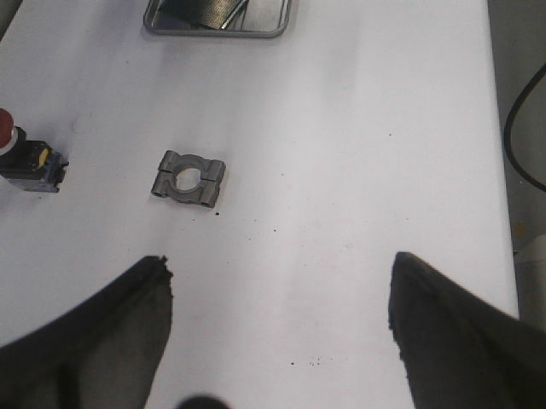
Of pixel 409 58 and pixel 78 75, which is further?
pixel 78 75

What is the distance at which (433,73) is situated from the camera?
360mm

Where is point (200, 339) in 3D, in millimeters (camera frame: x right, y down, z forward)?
(-50, 106, 289)

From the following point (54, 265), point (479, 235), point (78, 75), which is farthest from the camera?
point (78, 75)

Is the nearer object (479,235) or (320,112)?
(479,235)

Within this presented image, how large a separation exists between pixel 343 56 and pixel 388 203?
5.81 inches

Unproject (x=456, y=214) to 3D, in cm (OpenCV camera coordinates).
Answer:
(13.3, 2.1, 30.5)

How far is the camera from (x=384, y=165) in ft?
1.08

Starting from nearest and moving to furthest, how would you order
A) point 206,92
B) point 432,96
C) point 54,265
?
point 54,265 < point 432,96 < point 206,92

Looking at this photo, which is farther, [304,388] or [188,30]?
[188,30]

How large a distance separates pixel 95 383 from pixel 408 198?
0.900 ft

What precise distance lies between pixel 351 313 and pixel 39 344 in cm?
23.9

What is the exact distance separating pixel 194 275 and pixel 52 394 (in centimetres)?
24.9

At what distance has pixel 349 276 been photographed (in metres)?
0.29

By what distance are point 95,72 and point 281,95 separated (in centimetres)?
18.6

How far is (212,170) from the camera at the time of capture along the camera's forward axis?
33.1cm

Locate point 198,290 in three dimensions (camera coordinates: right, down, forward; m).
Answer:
(-0.055, 0.076, 0.304)

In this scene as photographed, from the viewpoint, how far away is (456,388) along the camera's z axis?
8.0 cm

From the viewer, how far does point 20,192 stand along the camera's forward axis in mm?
357

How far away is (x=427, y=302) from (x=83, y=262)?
296 millimetres

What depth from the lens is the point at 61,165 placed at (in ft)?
1.17

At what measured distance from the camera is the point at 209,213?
0.33 m

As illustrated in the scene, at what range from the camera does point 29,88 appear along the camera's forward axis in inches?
16.08
